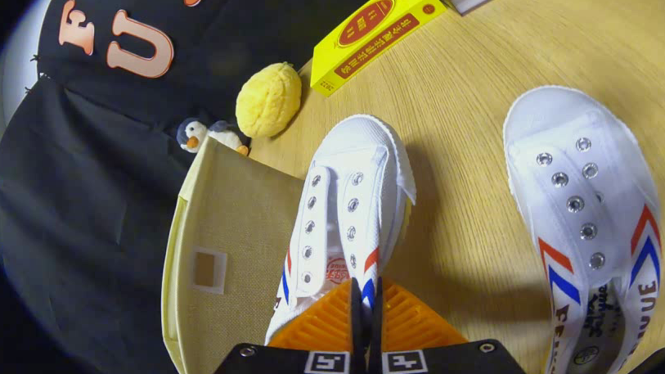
Q1. From the camera's viewpoint, is the cream fabric storage box located at (226,267) closer in than the yellow flat carton located at (374,33)? Yes or no?
A1. yes

Q2. Estimate the distance from the camera to the wooden table located at (487,78). (in centimeters)
A2. ~20.6 cm

Q3. Which lies at a shorter distance from the camera: the white canvas shoe located at (352,201) or the yellow plush ball located at (268,101)?
A3. the white canvas shoe

Q4. The surface at (427,244) or the surface at (349,0), farther from camera?
A4. the surface at (349,0)

Q5. So how far away from us is the surface at (402,59) in this picture? (in centimeters)
A5. ~32.8 cm

